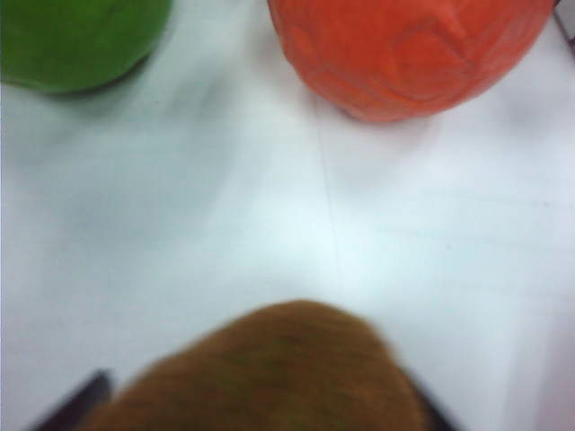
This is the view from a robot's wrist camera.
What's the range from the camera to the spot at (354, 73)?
about 10.3 centimetres

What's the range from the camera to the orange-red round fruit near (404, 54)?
about 9.5 centimetres

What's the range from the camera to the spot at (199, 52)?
about 15.4 centimetres

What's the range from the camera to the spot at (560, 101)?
about 15.1 centimetres

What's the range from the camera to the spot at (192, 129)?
about 14.2 centimetres

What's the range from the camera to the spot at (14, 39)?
about 10.2 centimetres

